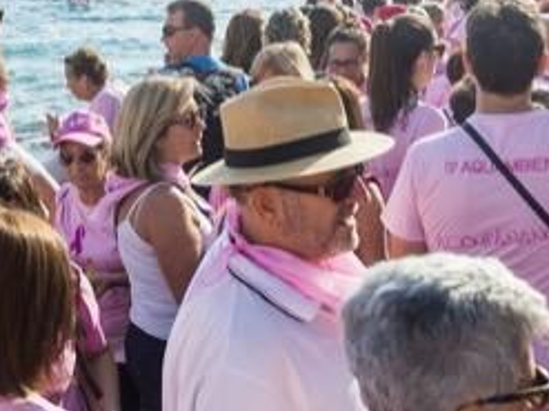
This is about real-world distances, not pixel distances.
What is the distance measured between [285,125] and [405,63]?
2683mm

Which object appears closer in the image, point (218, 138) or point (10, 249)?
point (10, 249)

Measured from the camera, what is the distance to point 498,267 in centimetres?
209

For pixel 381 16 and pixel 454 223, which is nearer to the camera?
pixel 454 223

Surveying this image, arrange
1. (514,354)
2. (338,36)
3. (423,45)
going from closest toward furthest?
1. (514,354)
2. (423,45)
3. (338,36)

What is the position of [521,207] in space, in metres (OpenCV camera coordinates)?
(0.77, 0.00, 3.63)

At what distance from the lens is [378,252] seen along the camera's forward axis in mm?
4861

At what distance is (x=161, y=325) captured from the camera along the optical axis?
12.2 feet

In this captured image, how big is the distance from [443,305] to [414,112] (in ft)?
11.1

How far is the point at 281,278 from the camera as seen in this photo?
2.47m

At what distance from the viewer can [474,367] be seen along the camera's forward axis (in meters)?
1.95

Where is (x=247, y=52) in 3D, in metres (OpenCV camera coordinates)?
(-0.17, -0.98, 6.98)

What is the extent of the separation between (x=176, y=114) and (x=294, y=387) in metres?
1.70

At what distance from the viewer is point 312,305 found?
95.6 inches

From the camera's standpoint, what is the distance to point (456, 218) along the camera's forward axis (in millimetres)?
3644

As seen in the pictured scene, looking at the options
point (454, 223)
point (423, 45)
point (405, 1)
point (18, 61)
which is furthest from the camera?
point (18, 61)

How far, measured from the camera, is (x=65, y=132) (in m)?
4.36

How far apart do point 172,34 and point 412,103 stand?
149 cm

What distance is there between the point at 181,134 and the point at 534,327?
205 centimetres

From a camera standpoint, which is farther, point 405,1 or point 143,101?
point 405,1

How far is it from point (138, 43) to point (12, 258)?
124ft

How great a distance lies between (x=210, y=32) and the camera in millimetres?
6179

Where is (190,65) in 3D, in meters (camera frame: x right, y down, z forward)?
(-0.44, -0.74, 5.73)
